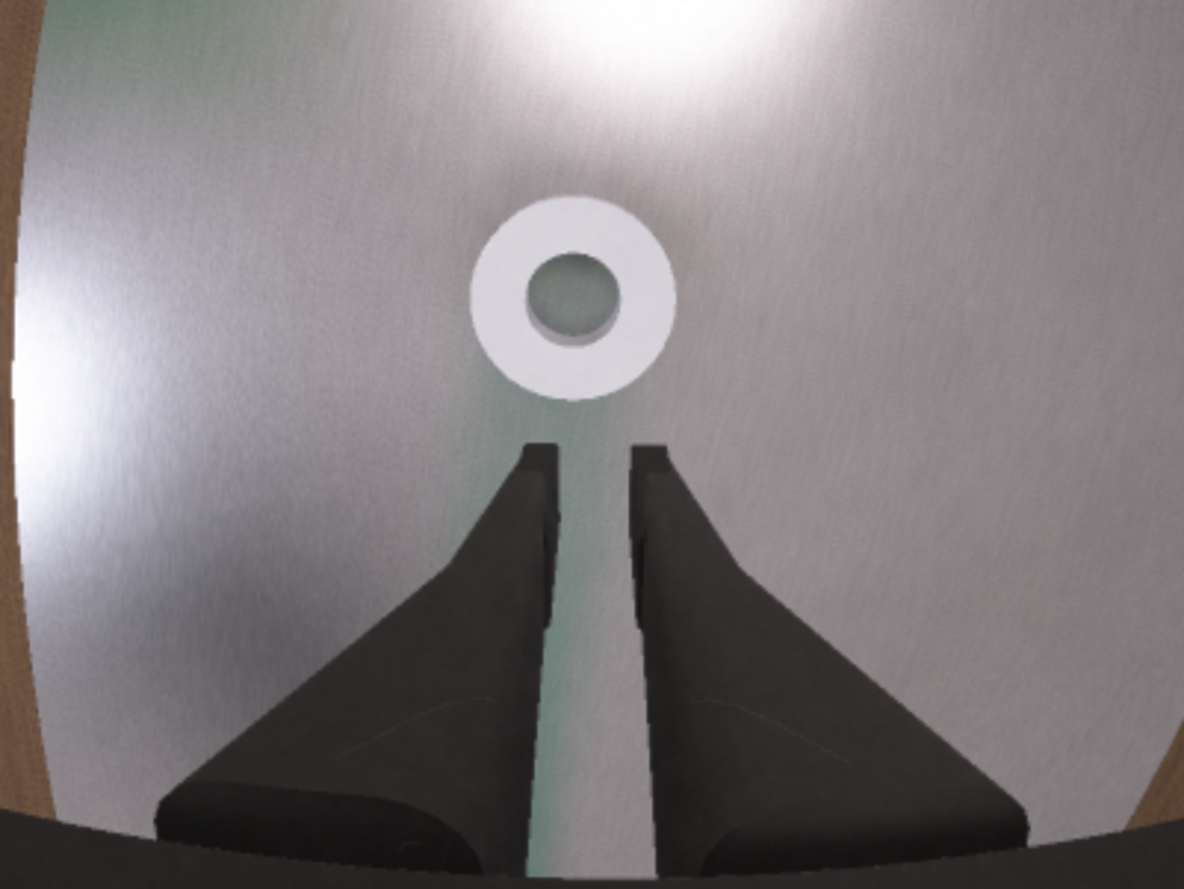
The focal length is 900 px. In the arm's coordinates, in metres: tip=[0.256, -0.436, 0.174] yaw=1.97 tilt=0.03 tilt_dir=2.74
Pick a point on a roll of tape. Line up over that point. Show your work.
Roll of tape: at (594, 349)
Going straight down, the gripper lands at: (586, 310)
Error right in the image ≈ 0.002 m
Error up in the image ≈ -0.010 m
Image right, in the arm's axes = (cos(yaw), sin(yaw)) = (cos(1.97), sin(1.97)) = (-0.389, 0.921)
Image up, in the arm's axes = (-sin(yaw), cos(yaw)) = (-0.921, -0.389)
Move = error right · image right + error up · image up = 0.002 · (-0.389, 0.921) + (-0.010) · (-0.921, -0.389) = (0.008, 0.006) m
New position = tip + move = (0.256, -0.436) + (0.008, 0.006) = (0.264, -0.430) m
Length of the move = √(0.008² + 0.006²) = 0.010 m
Lined up before moving (within 0.02 m)? 0.010 < 0.02, so yes
